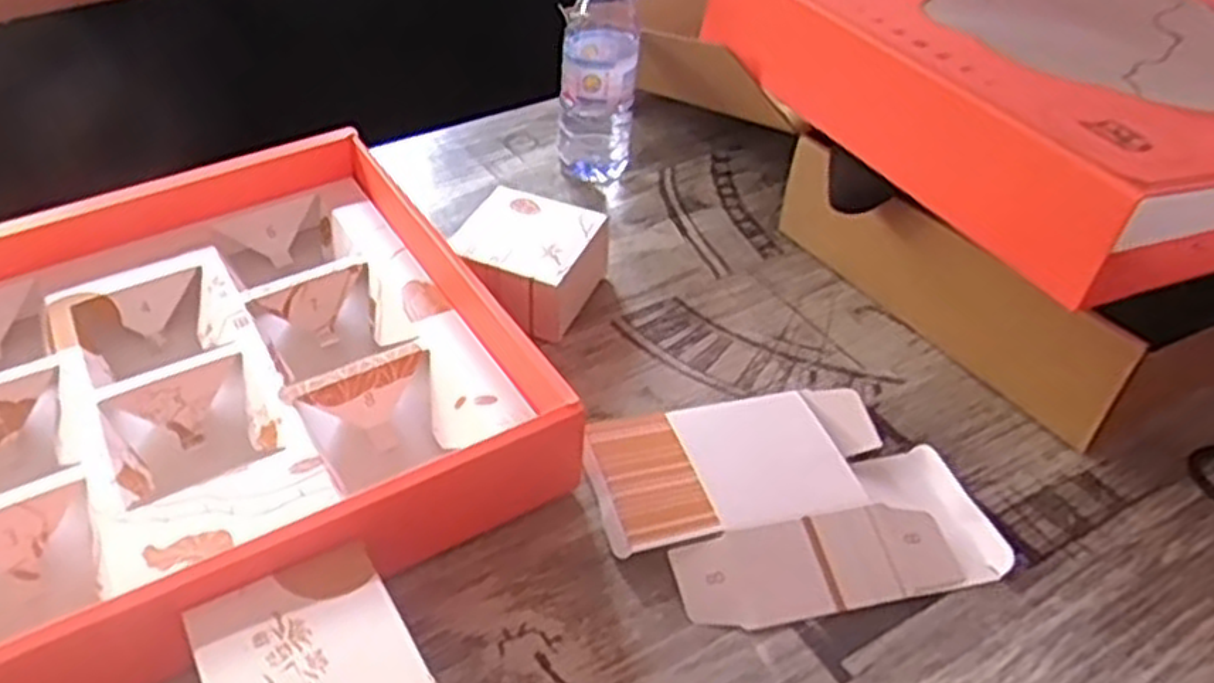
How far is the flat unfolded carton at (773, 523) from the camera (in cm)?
50.7
